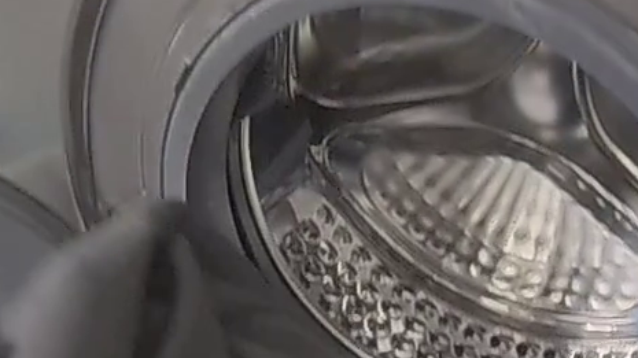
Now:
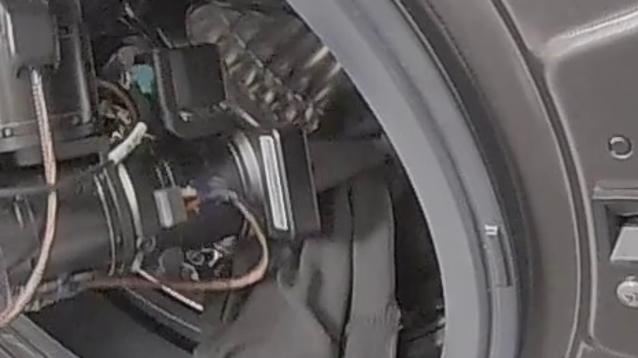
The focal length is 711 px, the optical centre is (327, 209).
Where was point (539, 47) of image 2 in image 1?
out of view
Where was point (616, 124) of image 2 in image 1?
out of view
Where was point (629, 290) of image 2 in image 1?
out of view
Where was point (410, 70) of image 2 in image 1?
out of view
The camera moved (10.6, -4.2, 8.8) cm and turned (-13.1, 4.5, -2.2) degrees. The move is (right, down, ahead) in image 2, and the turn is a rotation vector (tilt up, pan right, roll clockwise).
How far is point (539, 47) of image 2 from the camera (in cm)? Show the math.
Same point in image 1: out of view, so can't triangulate
Depth by eye ≈ 14.5 cm
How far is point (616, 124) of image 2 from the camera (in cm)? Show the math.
Same point in image 1: out of view, so can't triangulate
Depth by eye ≈ 14.6 cm
